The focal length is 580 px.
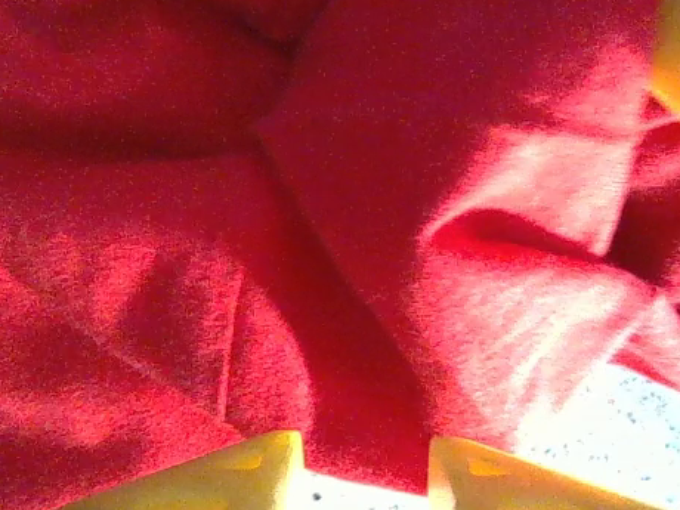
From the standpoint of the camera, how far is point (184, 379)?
0.326 ft

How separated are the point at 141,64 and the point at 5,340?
6.0cm

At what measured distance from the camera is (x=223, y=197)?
0.329ft

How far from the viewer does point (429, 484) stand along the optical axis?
0.09 meters

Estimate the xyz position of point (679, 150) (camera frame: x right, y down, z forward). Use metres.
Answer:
(0.061, -0.019, 0.101)

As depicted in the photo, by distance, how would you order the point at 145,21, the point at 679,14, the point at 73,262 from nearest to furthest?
the point at 679,14 < the point at 73,262 < the point at 145,21

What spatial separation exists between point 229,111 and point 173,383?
0.196ft

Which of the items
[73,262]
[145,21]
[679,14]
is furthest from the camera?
[145,21]

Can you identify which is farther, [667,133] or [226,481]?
[667,133]

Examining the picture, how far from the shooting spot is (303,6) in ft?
0.38

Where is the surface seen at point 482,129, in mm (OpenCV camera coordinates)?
(21, -18, 82)

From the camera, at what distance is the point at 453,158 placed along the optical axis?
85 mm

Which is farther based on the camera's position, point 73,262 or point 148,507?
point 73,262

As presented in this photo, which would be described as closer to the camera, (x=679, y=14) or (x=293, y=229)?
(x=679, y=14)

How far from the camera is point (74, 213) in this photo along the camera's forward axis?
3.63 inches

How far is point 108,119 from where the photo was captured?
0.12 metres

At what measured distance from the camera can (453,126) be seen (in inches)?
3.34

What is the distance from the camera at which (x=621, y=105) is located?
7.8 centimetres

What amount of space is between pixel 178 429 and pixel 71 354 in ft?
0.08

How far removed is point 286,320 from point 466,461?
42 millimetres

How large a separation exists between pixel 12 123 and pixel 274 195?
56 mm

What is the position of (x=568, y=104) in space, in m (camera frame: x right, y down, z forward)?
(0.032, -0.021, 0.079)
